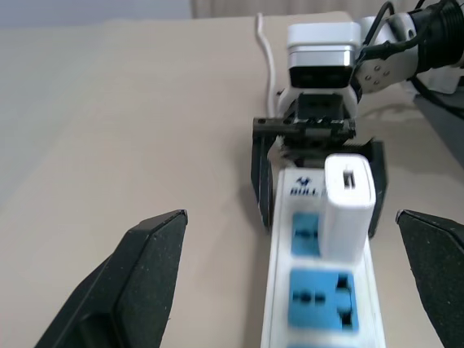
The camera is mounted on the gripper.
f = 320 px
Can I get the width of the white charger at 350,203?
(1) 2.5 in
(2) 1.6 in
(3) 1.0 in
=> (3) 1.0 in
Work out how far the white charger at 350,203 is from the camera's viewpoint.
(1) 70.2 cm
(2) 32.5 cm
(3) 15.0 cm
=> (3) 15.0 cm
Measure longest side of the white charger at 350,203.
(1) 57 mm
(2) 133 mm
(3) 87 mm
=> (1) 57 mm
